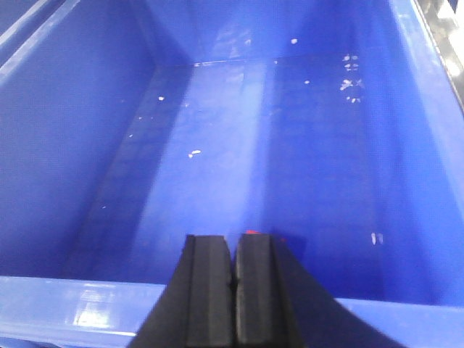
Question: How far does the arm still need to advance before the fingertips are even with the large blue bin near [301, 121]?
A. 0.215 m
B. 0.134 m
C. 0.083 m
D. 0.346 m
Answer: D

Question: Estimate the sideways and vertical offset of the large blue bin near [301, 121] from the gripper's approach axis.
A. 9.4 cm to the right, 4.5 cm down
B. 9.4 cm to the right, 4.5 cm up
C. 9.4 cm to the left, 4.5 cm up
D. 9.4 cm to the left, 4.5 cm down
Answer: A

